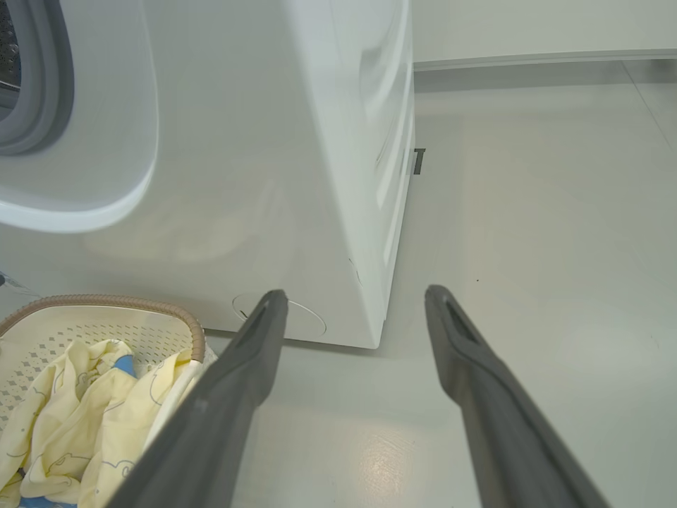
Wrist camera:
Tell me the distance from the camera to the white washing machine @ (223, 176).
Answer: Around 22.4 cm.
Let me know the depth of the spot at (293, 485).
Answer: Around 35.4 cm.
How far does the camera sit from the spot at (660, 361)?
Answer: Around 35.2 cm.
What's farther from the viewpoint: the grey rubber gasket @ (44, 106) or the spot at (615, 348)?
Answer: The spot at (615, 348).
